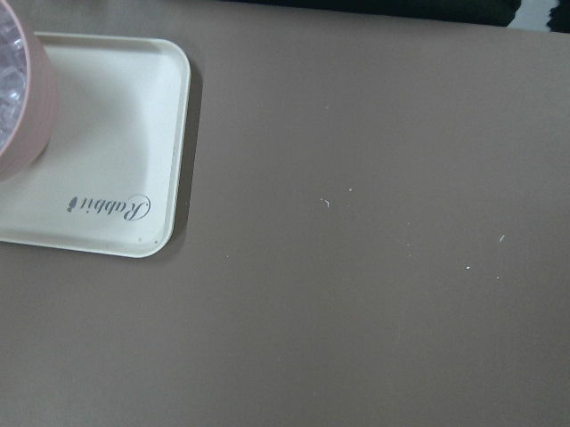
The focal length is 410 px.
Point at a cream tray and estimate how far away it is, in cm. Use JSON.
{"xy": [98, 178], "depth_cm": 41.6}
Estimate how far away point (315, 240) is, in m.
0.402
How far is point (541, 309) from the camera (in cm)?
38.1
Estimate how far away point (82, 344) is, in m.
0.419
